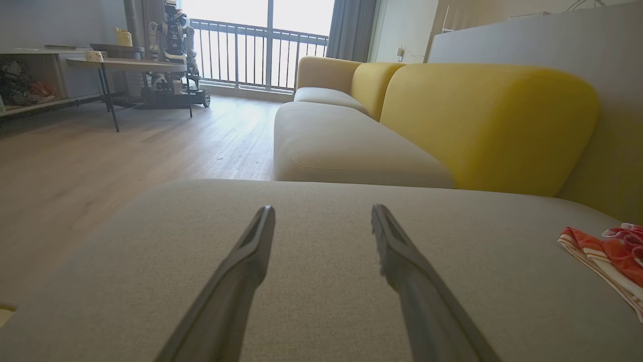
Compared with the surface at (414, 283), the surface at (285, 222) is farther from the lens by 11.3 inches.
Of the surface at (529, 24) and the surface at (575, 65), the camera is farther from the surface at (529, 24).
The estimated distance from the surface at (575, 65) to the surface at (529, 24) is 12.5 inches.
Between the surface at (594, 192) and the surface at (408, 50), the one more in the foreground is the surface at (594, 192).
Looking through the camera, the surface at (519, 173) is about 28.5 inches away.
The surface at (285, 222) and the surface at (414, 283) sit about 11.7 inches from each other.
